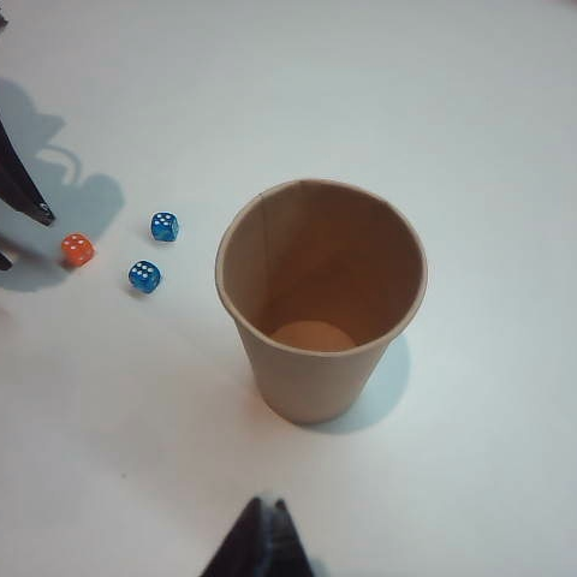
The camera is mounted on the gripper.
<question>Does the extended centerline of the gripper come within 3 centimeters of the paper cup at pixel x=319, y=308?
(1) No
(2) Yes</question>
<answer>1</answer>
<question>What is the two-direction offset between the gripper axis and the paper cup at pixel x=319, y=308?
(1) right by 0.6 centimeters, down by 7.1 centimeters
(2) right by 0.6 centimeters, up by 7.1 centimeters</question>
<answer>1</answer>
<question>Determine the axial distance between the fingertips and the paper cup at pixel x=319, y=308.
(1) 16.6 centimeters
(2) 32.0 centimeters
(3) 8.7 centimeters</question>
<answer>1</answer>
